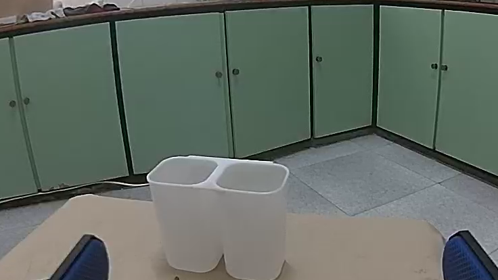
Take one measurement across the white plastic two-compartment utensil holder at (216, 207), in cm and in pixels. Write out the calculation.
Physical span ≈ 14.3 cm
Edge pixels: (156, 213), (286, 223)
Span in pixels = √((286 − 156)² + (223 − 213)²) = 130 px
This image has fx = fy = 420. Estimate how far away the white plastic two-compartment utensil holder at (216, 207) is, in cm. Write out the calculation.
Distance = focal length × physical span ÷ span in pixels = 420 × 14.3 ÷ 130 = 46.2 cm
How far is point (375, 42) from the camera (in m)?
2.245
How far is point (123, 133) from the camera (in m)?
1.726
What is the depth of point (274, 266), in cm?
44.6
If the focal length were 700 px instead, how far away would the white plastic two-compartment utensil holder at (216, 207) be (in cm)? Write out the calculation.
Distance = focal length × physical span ÷ span in pixels = 700 × 14.3 ÷ 130 = 77.0 cm
